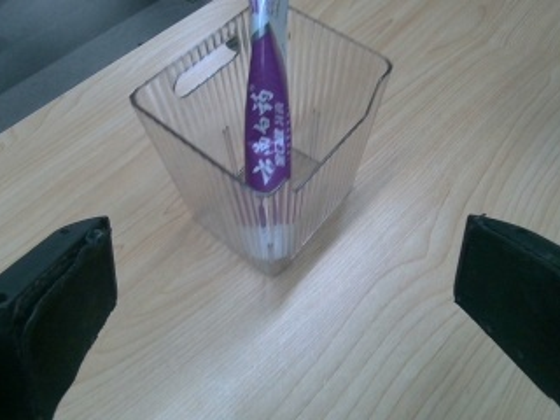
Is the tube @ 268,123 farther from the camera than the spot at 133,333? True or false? False
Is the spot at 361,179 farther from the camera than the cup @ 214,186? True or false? True
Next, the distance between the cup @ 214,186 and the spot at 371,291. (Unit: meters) ~0.126 meters
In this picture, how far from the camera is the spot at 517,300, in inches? 3.3 inches or so.
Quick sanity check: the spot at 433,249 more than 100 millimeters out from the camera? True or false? True
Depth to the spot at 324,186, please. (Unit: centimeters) Depth: 22.1 centimeters.
